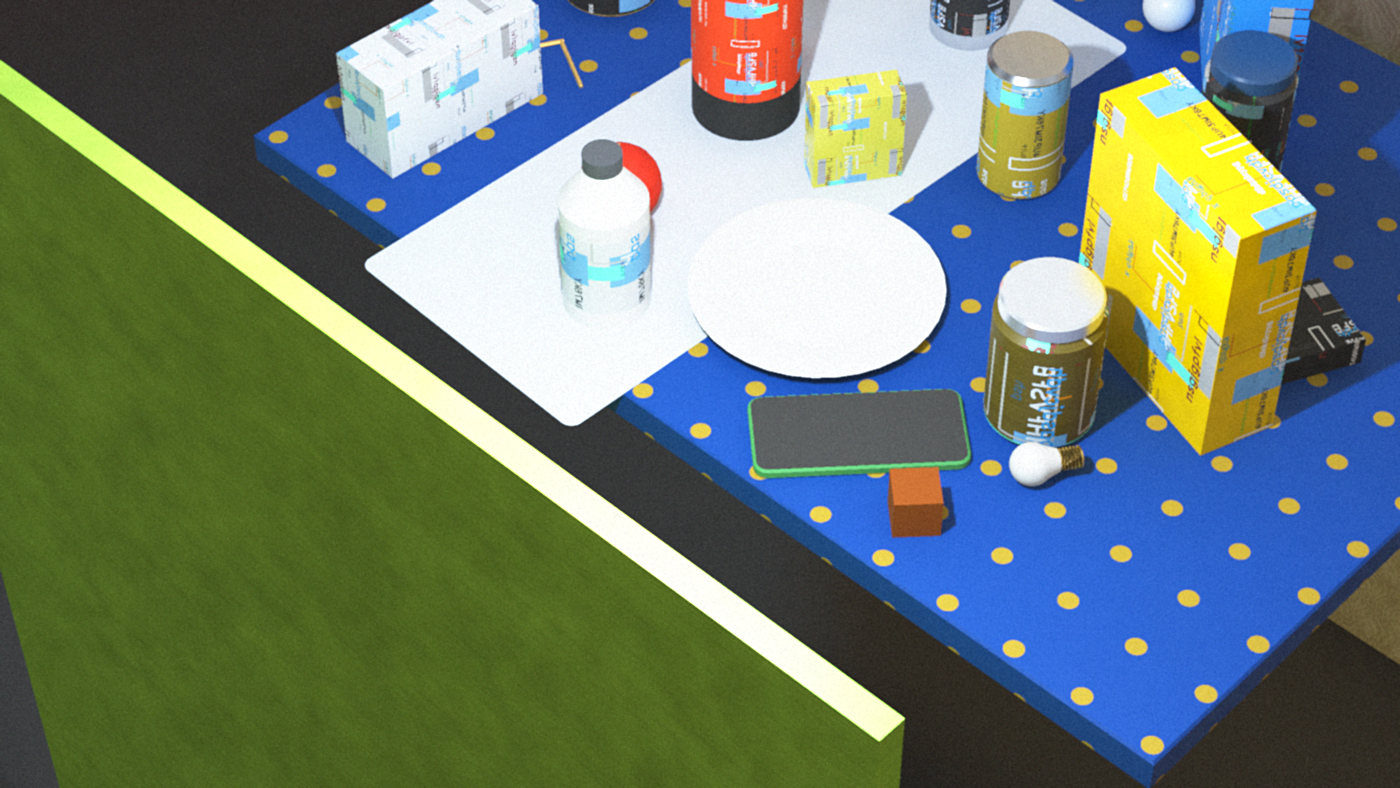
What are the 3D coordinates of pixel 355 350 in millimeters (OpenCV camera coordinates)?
(-201, -25, 1685)

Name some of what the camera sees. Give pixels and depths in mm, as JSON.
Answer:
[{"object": "phone", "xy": [857, 433], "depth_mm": 2073}, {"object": "box", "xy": [438, 78], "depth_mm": 2247}]

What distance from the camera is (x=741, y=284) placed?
218.5 cm

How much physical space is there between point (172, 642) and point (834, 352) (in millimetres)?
544

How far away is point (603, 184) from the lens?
207.9 cm

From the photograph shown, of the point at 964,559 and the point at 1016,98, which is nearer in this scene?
the point at 964,559

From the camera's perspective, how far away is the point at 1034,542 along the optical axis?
2.012 m

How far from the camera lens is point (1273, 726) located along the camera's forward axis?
278.0 cm

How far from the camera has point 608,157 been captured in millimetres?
2073

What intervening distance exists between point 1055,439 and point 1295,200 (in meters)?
0.250

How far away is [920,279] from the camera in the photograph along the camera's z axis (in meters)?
2.178

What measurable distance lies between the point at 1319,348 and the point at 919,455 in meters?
0.310

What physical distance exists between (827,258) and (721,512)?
80.3 cm

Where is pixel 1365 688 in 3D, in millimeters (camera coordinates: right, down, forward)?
(649, 287, 2812)

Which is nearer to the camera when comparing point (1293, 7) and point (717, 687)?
point (717, 687)

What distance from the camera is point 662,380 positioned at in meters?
2.122

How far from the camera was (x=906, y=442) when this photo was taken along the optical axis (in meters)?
2.067

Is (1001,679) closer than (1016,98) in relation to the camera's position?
Yes
